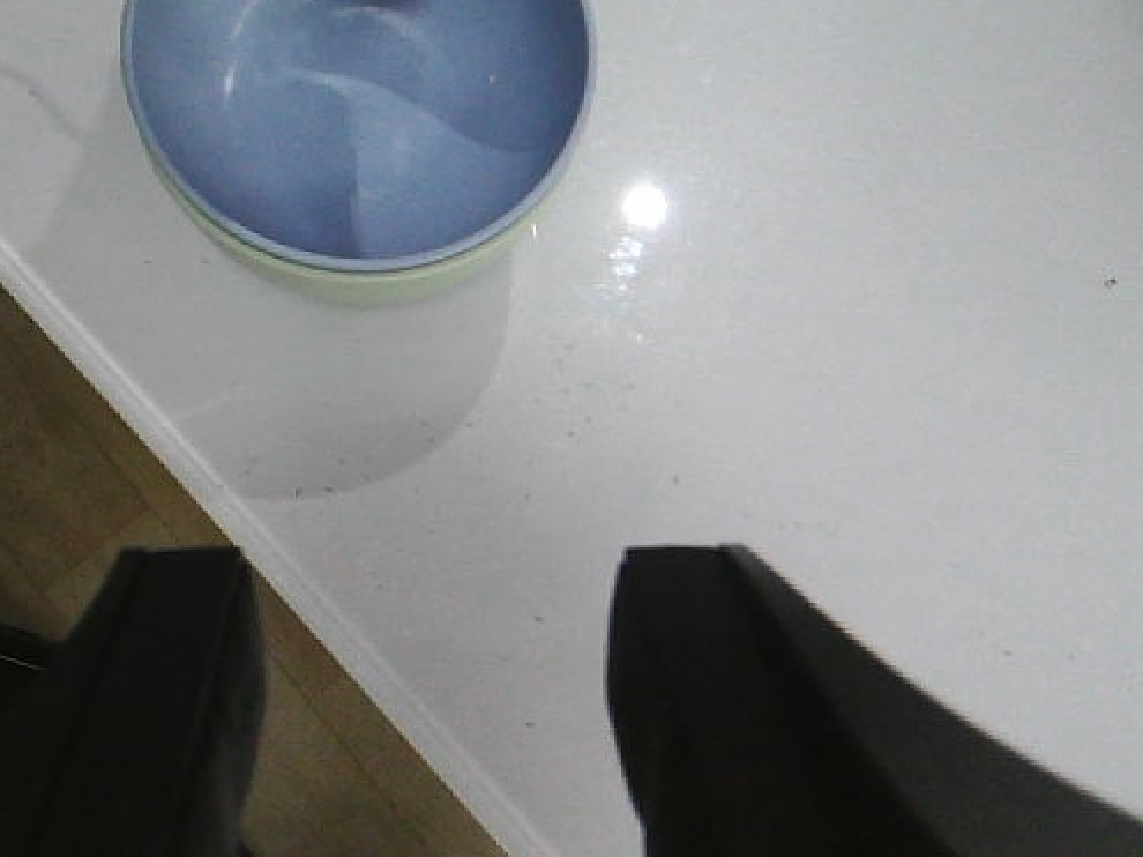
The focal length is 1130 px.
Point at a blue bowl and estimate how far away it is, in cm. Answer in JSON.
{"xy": [347, 123], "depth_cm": 38.0}
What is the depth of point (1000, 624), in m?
0.340
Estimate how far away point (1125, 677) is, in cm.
33.5
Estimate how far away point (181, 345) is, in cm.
36.7
